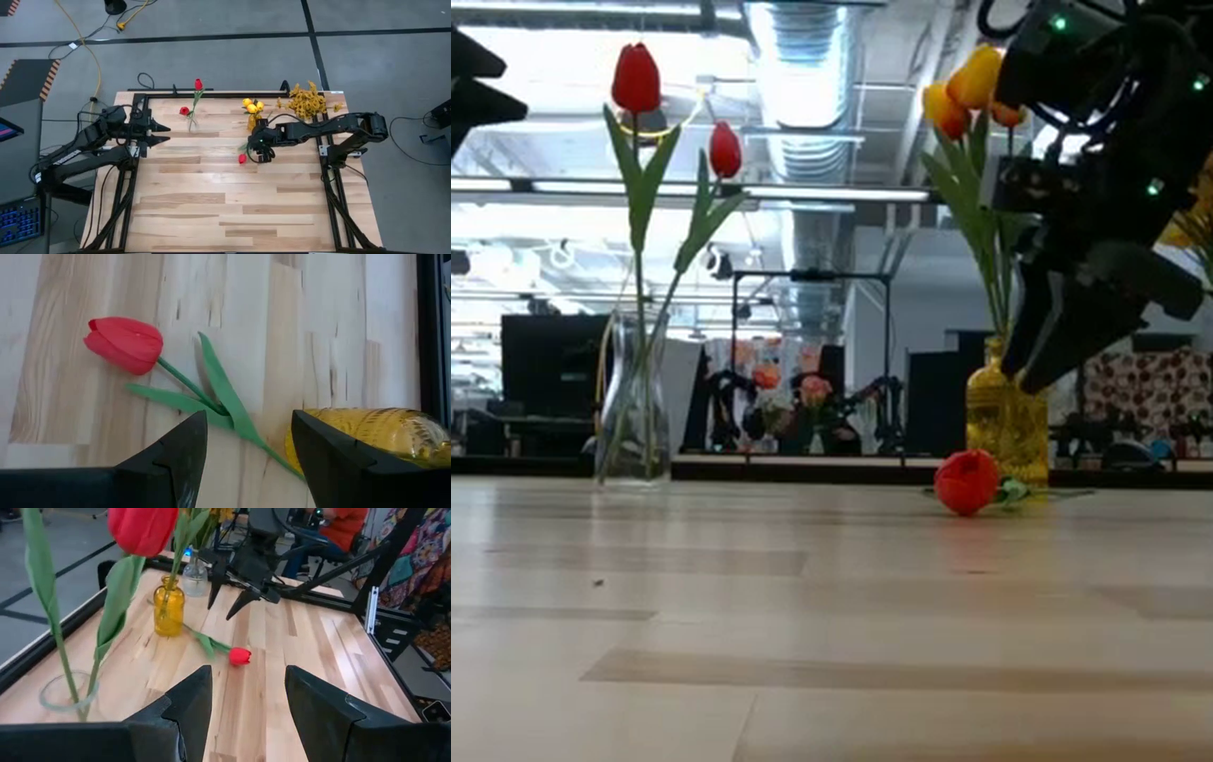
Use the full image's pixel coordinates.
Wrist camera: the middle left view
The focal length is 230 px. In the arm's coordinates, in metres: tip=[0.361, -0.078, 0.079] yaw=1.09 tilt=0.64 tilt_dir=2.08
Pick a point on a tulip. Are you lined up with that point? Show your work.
Tulip: pixel (125, 344)
Spot straight below the gripper: (204, 420)
Gap right in the picture: about -0.061 m
Gap up in the picture: about 0.045 m
Picture right, in the arm's axes = (cos(yaw), sin(yaw)) = (cos(1.09), sin(1.09)) = (0.462, 0.887)
Picture up, in the arm's axes = (-sin(yaw), cos(yaw)) = (-0.887, 0.462)
Move = gap right * picture right + gap up * picture up = -0.061 * (0.462, 0.887) + 0.045 * (-0.887, 0.462) = (-0.068, -0.033) m
Target = tip + move = (0.361, -0.078) + (-0.068, -0.033) = (0.293, -0.111) m
Length of the move = sqrt((-0.068)^2 + (-0.033)^2) = 0.076 m
Lined up (within 0.02 m)? 0.076 >= 0.02, so no
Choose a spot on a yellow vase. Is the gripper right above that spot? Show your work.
Yellow vase: pixel (373, 433)
Spot straight below the gripper: (204, 420)
Gap right in the picture: about 0.086 m
Gap up in the picture: about -0.009 m
Picture right, in the arm's axes = (cos(yaw), sin(yaw)) = (cos(1.09), sin(1.09)) = (0.462, 0.887)
Picture up, in the arm's axes = (-sin(yaw), cos(yaw)) = (-0.887, 0.462)
Move = gap right * picture right + gap up * picture up = 0.086 * (0.462, 0.887) + (-0.009) * (-0.887, 0.462) = (0.048, 0.072) m
Target = tip + move = (0.361, -0.078) + (0.048, 0.072) = (0.409, -0.006) m
Length of the move = sqrt(0.048^2 + 0.072^2) = 0.087 m
Lined up (within 0.02 m)? 0.087 >= 0.02, so no
